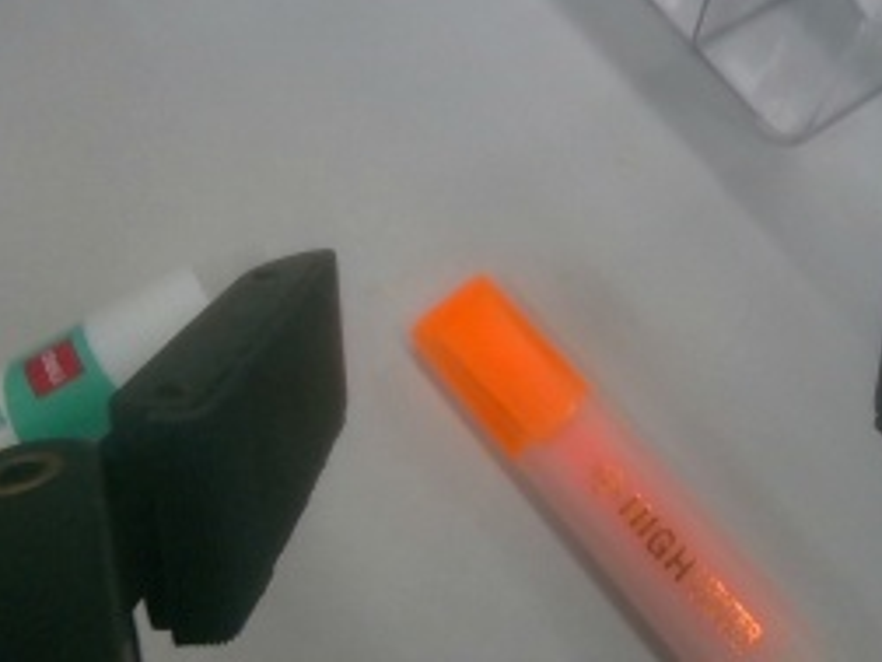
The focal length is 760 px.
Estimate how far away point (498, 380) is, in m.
0.174
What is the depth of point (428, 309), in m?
0.195
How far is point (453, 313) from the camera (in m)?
0.182
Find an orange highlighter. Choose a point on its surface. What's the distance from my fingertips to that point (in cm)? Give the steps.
Where the fingertips would meet: at (601, 286), depth: about 11.2 cm
Orange highlighter: at (715, 614), depth: about 15.2 cm
Forward = object depth - fingertip depth = 15.2 - 11.2 = 4.0 cm
Right of the fingertips: about 2.6 cm
Down from the fingertips: about 6.8 cm
Total distance = sqrt(forward^2 + right^2 + down^2) = sqrt(4.0^2 + 2.6^2 + 6.8^2) = 8.3 cm
